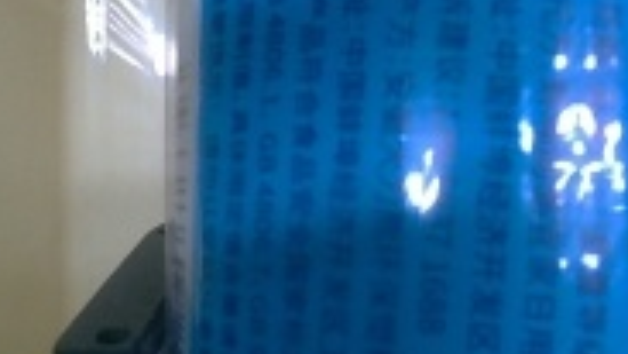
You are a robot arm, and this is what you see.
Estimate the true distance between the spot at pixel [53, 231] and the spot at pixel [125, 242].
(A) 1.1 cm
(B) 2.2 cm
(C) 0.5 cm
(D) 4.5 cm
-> B
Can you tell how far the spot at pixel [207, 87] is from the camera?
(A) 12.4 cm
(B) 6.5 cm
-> B
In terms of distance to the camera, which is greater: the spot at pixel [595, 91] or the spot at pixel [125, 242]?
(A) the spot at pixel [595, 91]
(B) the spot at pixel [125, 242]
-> B
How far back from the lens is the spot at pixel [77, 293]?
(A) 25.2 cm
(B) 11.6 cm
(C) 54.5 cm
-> A
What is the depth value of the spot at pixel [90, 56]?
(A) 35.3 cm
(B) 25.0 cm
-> B
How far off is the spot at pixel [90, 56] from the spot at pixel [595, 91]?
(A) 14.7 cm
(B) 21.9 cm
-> B
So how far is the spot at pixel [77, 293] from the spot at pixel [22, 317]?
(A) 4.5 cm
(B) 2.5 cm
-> B
